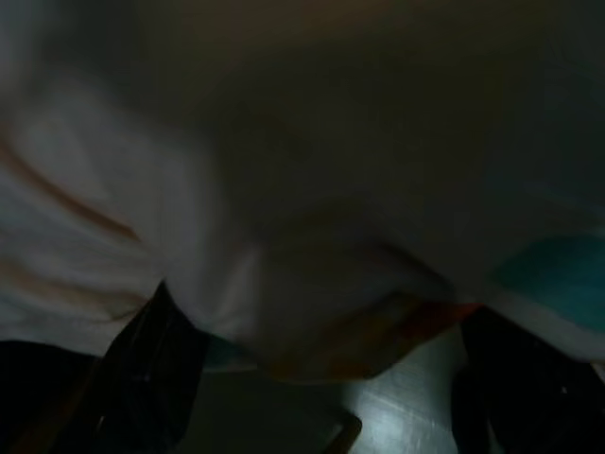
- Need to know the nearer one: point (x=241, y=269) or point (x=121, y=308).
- point (x=241, y=269)
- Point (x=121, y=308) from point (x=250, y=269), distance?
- 6.1 cm
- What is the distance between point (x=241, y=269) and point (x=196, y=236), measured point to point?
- 1.0 cm
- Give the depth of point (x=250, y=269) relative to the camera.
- 7.2 cm
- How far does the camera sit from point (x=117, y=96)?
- 7.0 cm
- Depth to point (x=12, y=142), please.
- 8.4 cm
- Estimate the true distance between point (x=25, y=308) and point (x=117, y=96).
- 8.6 cm
